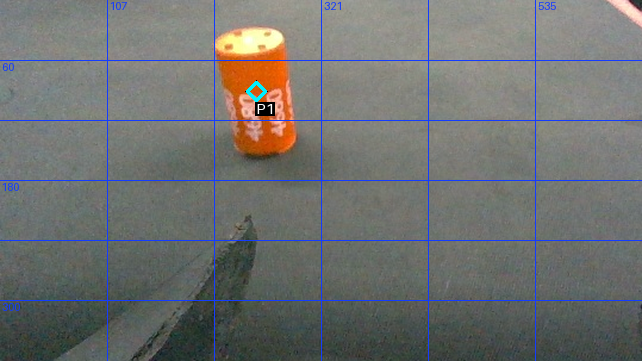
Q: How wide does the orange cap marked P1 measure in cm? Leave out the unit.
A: 4.4
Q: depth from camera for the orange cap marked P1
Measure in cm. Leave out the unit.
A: 30.9
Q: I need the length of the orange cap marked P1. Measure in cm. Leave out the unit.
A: 8.8
